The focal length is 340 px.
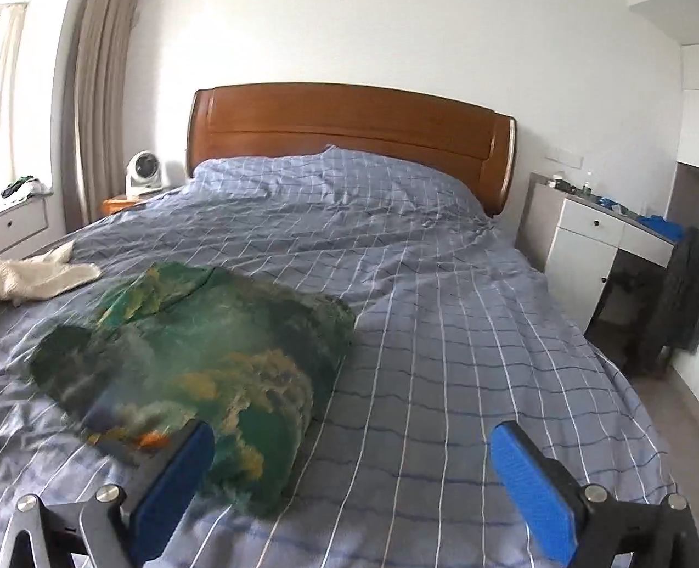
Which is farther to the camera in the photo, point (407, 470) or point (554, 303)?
point (554, 303)

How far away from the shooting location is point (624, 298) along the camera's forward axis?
5.087 feet

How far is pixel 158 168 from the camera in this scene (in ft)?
5.842

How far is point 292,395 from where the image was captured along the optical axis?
269mm

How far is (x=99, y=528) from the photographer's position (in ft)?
0.135

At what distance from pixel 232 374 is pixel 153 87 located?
2.219m

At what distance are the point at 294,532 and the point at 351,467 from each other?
0.080 metres

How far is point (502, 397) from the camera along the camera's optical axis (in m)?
0.374

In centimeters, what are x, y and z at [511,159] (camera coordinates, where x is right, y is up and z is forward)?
(79.9, 64.0, 146.7)

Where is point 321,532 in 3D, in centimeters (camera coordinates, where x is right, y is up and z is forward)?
(-2.1, -18.0, 19.8)

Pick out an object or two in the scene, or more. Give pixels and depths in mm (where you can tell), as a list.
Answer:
- dark jacket [687,298]
- wooden headboard [347,128]: 1532 mm
- white desk [599,237]: 1256 mm

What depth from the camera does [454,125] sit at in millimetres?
1477

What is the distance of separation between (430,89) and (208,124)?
117.3 centimetres

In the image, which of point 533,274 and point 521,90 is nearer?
point 533,274

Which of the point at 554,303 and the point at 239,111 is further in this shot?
the point at 239,111

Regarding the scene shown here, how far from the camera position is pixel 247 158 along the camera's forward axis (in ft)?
4.747

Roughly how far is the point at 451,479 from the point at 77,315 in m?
0.573

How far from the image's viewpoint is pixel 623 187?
1514mm
